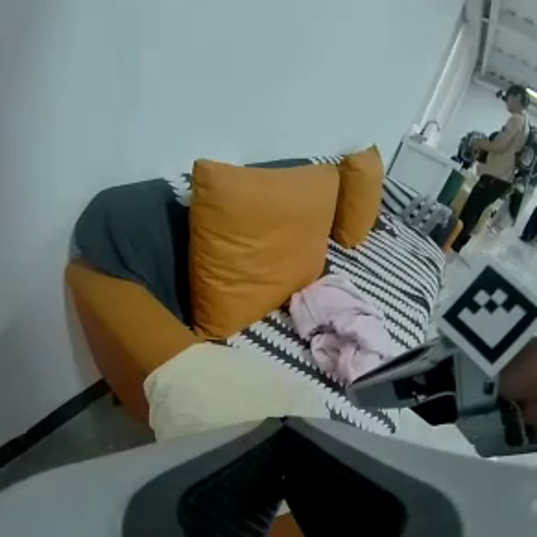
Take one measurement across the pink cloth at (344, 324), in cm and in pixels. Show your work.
Physical span ≈ 17.6 cm
Edge pixels: (310, 347), (373, 307)
Span in the image = √((373 - 310)² + (347 - 307)²) = 75 px
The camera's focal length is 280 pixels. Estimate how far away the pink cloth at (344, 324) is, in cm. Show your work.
Depth = focal length · physical span / span in the image = 280 · 17.6 / 75 = 65.7 cm
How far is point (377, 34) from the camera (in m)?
0.857
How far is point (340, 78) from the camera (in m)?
0.857
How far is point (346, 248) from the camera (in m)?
1.093
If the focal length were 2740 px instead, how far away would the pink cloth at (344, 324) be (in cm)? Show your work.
Depth = focal length · physical span / span in the image = 2740 · 17.6 / 75 = 643.0 cm
